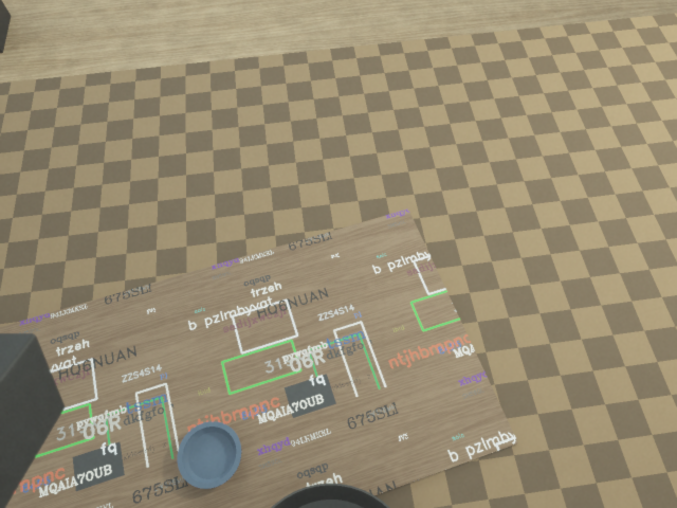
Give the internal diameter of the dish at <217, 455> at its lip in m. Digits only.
0.042
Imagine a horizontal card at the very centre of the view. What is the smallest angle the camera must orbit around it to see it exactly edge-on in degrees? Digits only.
61
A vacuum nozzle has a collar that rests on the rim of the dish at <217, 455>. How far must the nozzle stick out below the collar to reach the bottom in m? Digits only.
0.006
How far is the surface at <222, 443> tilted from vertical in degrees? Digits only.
90
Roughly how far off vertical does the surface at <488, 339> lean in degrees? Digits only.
90
